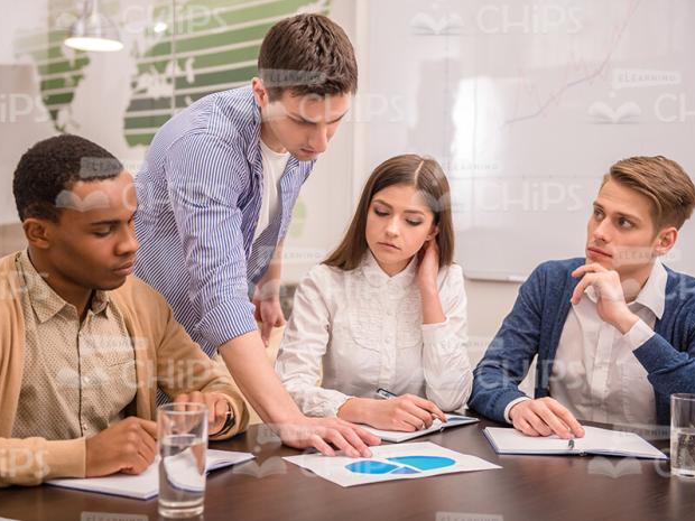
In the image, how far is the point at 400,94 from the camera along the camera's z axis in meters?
3.06

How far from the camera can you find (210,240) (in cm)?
141

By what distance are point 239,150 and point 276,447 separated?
62 centimetres

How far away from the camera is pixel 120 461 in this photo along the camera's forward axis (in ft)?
3.50

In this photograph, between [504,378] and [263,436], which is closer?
[263,436]

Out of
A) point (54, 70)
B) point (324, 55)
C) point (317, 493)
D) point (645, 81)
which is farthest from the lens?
point (645, 81)

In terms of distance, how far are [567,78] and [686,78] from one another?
1.34 feet

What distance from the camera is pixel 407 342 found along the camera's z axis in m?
1.82

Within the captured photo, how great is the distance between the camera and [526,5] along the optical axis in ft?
9.57

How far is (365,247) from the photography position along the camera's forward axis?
1889 millimetres

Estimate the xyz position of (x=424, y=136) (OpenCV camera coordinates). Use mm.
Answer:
(303, -491, 3066)

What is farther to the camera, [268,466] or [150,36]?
[150,36]

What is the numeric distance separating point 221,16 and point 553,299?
170cm

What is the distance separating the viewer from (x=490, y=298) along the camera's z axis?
3.01 metres

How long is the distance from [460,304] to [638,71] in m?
1.44

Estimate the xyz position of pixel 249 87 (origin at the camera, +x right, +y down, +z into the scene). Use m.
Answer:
(-0.22, -0.38, 1.73)

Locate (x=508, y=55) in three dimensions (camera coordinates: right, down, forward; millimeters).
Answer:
(613, -782, 2961)

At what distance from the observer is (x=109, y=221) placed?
4.28 feet

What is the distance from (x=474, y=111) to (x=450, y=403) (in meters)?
1.59

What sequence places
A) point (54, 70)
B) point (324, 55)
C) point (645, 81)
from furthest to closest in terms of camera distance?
point (645, 81)
point (54, 70)
point (324, 55)

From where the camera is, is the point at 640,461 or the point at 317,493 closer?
the point at 317,493

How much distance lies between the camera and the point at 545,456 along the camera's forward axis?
1293 mm
